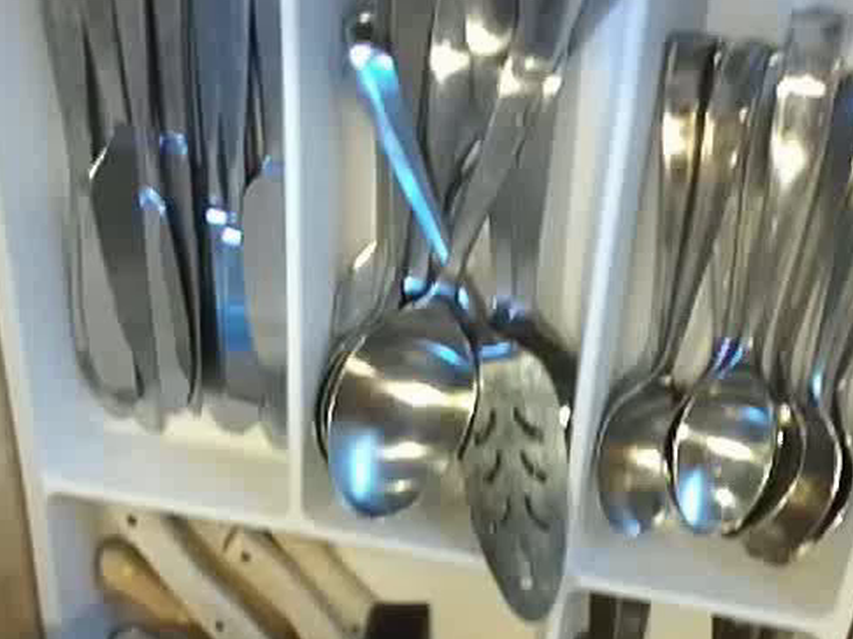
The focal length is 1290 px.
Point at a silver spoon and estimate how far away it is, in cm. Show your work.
Location: (723, 432)
Edge pixels: (708, 532), (799, 13)
Size in pixels = √((799 − 708)² + (532 − 13)²) = 527 px
Actual size ≈ 19.8 cm
Depth = focal length × actual size ÷ size in pixels = 1290 × 19.8 ÷ 527 = 48.5 cm
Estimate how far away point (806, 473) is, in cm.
51.4
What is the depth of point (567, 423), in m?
0.519
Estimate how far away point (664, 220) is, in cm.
47.9
